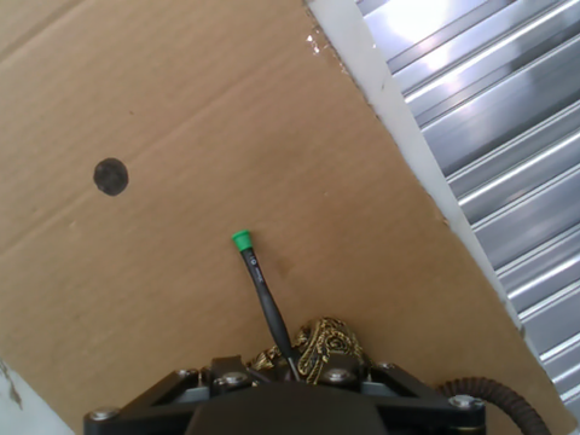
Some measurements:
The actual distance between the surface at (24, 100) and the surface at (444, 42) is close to 256 mm.
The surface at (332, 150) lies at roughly 343 mm from the camera.
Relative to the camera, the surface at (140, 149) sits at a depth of 333 mm.
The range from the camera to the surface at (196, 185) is 341 mm.
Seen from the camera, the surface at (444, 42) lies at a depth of 342 mm.
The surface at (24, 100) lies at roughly 322 mm from the camera.
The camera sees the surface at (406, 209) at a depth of 357 mm.
